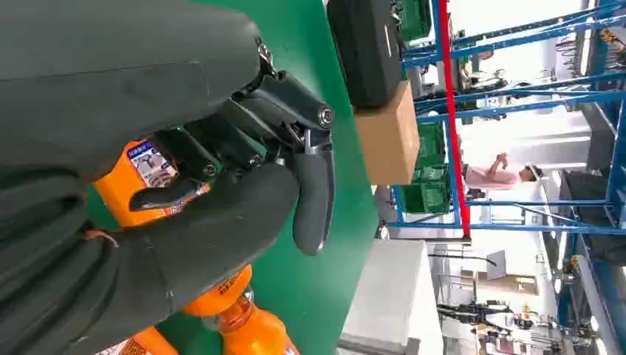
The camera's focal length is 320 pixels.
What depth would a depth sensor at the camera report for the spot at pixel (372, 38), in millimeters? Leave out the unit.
679

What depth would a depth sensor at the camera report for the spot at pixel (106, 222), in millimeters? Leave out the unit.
267

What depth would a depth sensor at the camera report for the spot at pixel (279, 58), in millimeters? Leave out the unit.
521

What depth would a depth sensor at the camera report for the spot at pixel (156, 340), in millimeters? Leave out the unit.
262

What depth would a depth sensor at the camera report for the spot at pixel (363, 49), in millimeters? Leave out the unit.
685

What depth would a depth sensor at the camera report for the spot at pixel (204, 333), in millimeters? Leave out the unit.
347

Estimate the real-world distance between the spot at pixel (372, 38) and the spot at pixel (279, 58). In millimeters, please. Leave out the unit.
262

